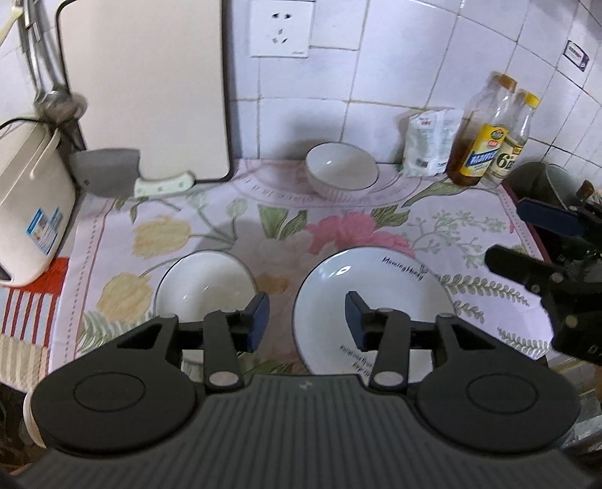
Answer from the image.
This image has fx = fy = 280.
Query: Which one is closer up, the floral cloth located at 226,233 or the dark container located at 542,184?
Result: It's the floral cloth.
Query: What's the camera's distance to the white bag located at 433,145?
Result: About 46.9 cm.
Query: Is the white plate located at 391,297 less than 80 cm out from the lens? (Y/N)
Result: Y
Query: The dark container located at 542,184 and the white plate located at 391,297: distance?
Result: roughly 51.5 cm
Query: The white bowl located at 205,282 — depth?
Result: It's roughly 32.1 cm from the lens.
